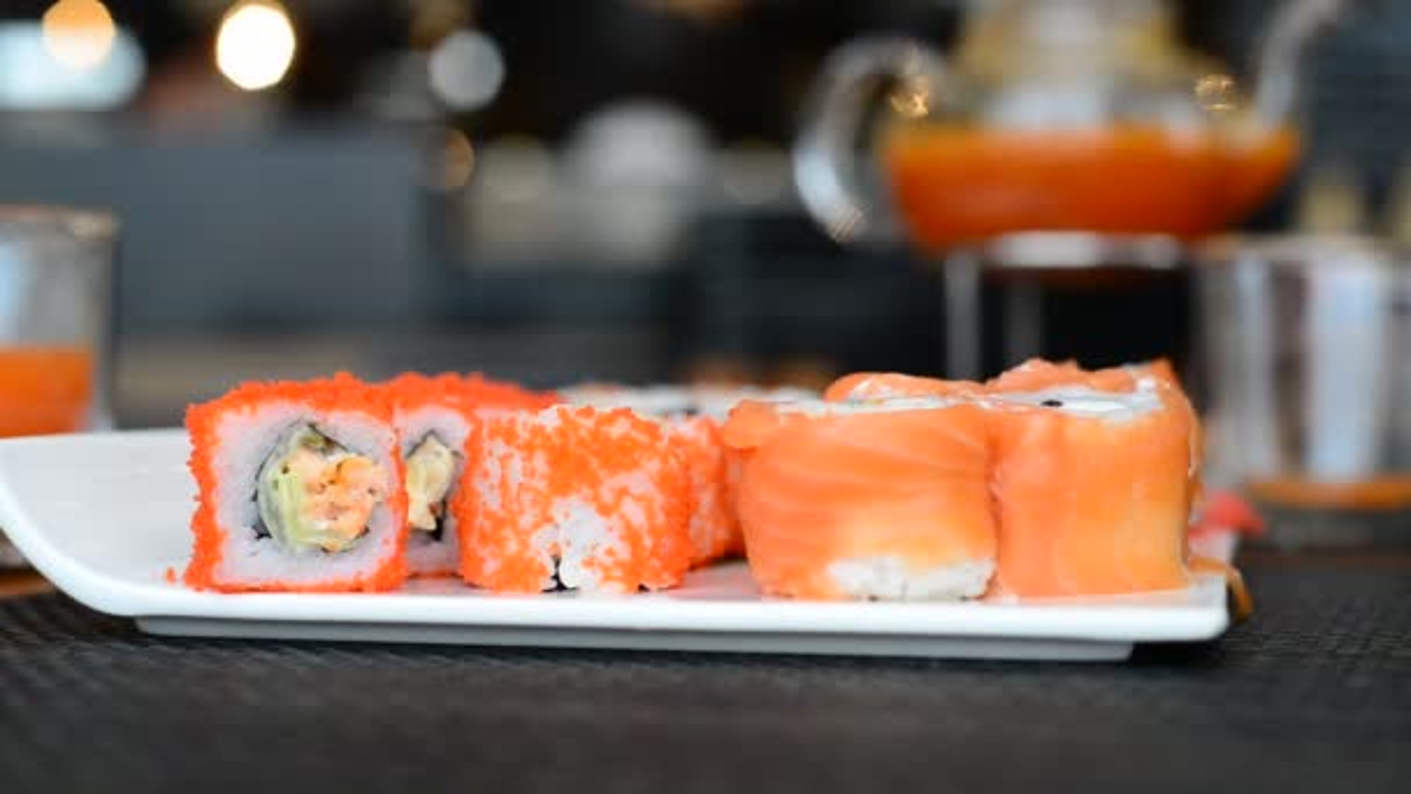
Q1. Is the orange liquid in teapot at (1077,179) further back in the scene than the salmon-wrapped sushi roll at (866,497)? Answer yes or no.
A1. yes

Q2. Is point (766,491) further back in the scene than the teapot handle at (843,128)? Answer yes or no.
A2. no

Q3. Is point (105,486) further back in the scene than point (1156,105)? Answer yes or no.
A3. no

Q4. How far back from the lens is point (316,544) (cm)? Round it. Tell me briefly.
A4. Roughly 49 centimetres from the viewpoint.

Q5. Distance from the teapot handle at (843,128) to point (1156,105) (cm)? Round it. Tell me briefly.
A5. Just about 11 centimetres.

Q6. Kindly provide the distance between the salmon-wrapped sushi roll at (866,497) and the orange liquid in teapot at (1077,179). Use cm. Round it. Tell me briefly.
A6. Straight line: 38 centimetres.

Q7. Roughly how far is point (105,486) from point (316,544) in the actual scene (cm)? Round it. Tell me briefly.
A7. It's about 5 centimetres.

